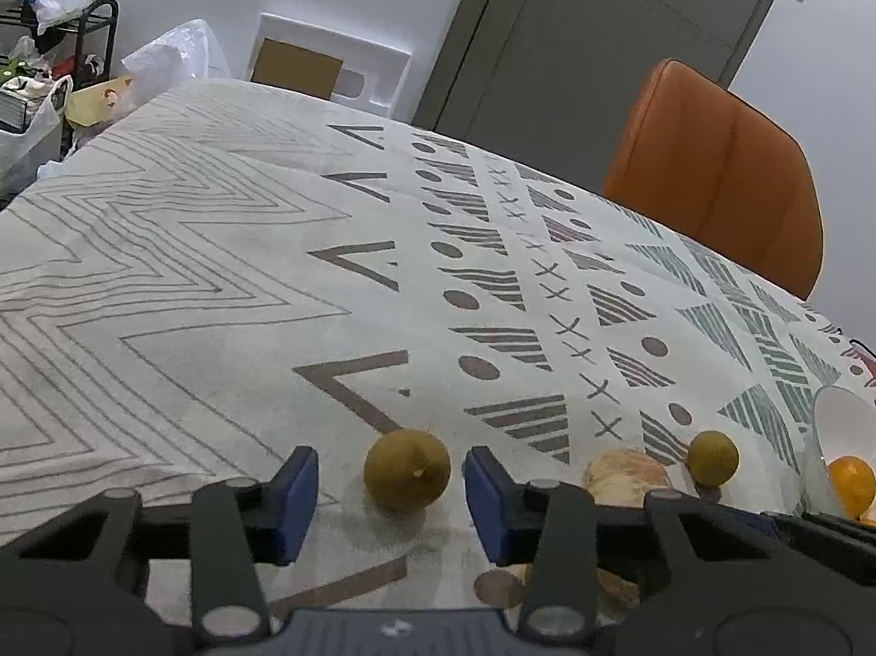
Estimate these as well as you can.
Would a finger opening of 1.1 cm be wide enough for the larger greenish-brown round fruit near (407,467)? Write 1 for yes and 0 for no. 0
Toward the small orange near (854,481): must the larger greenish-brown round fruit near (407,467) shift left or right in the frame? Right.
